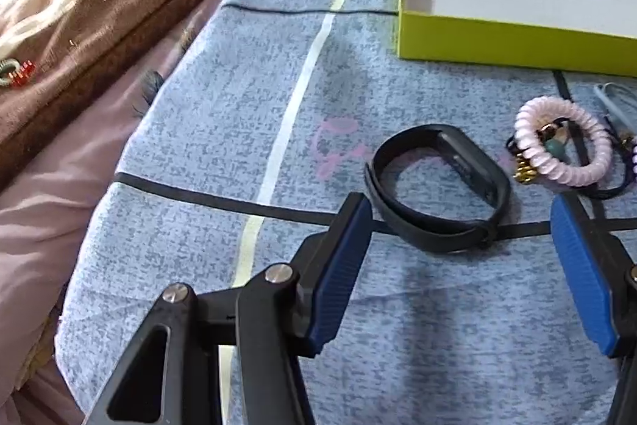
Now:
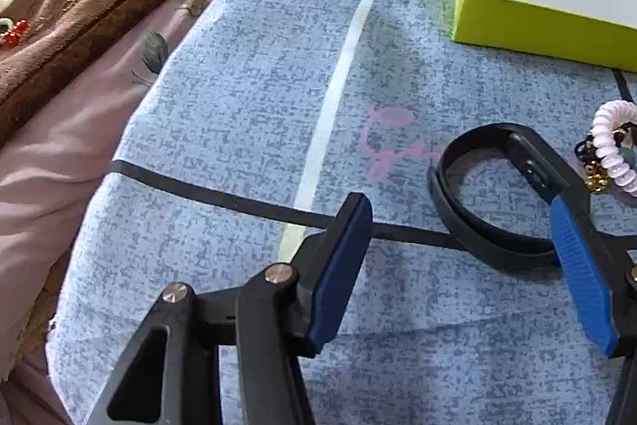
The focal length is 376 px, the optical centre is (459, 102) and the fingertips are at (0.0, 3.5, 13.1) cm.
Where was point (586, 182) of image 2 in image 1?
[511, 172]
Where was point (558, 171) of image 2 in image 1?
[479, 163]
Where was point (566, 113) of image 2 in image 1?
[501, 113]
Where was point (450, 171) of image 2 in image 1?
[387, 168]
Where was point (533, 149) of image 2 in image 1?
[457, 145]
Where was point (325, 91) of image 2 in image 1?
[285, 108]
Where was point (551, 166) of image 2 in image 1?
[473, 159]
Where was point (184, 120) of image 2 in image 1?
[172, 138]
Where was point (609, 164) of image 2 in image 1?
[530, 154]
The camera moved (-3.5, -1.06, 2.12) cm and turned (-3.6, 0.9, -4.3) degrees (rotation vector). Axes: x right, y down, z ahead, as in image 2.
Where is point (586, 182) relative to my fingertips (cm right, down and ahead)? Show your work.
Match in image 1: (511, 172)
Lens distortion: too large to triangulate
Estimated depth ≈ 16.0 cm
Right of the camera ≈ 5.7 cm
Down from the camera ≈ 3.6 cm
From the fingertips = (right, down, depth) − fingertips = (5.7, 3.6, 16.0) − (0.0, 3.5, 13.1) = (5.7, 0.1, 2.9) cm
Would closing now pinch that exact spot? no
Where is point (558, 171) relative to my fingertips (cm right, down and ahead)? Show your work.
Match in image 1: (479, 163)
Lens distortion: small
With the camera's turn undone = (479, 163) rotated by (3.6, -0.9, 4.3) degrees = (469, 140)
Disparity in x = 469 − 558 = -89 px
Pixels from centre = 469 − 459 = 10 px
Depth = (focal length × move right − pixels from centre × move ahead) / disparity = (376 × (-3.5) − 10 × 2.12) / (-89) = (-1316 − 21.2) / (-89) = -1337.2 / (-89) = 15.0 cm
Right of the camera ≈ 4.1 cm
Down from the camera ≈ 2.9 cm
From the fingertips = (right, down, depth) − fingertips = (4.1, 2.9, 15.0) − (0.0, 3.5, 13.1) = (4.1, -0.6, 1.9) cm
Would closing now pinch that exact spot? no
